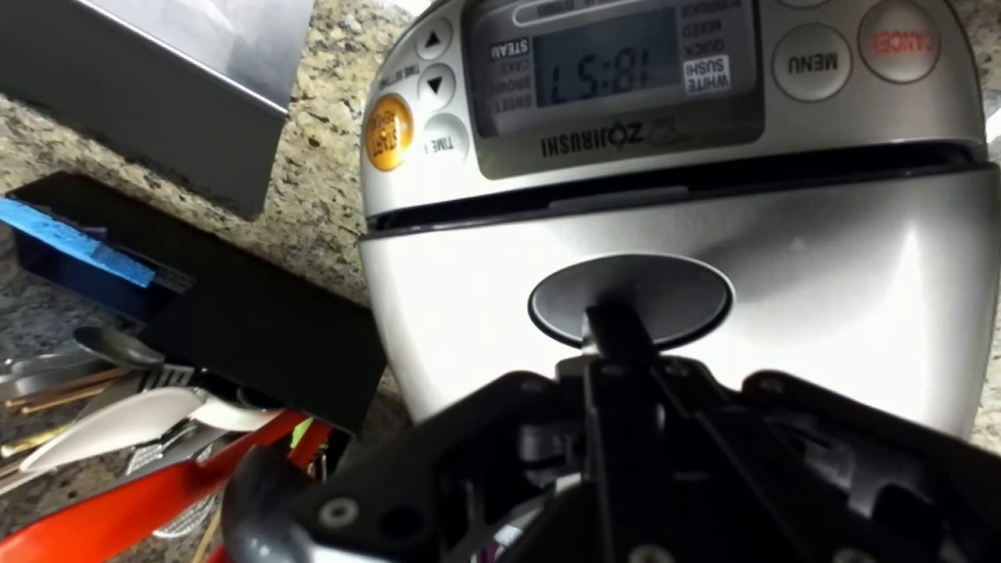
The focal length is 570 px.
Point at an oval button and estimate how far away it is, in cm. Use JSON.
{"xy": [391, 120], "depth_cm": 19.4}
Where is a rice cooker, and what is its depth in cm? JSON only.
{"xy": [700, 159], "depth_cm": 16.0}
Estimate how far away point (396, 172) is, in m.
0.196
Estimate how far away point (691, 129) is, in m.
0.161
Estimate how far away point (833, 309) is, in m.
0.166
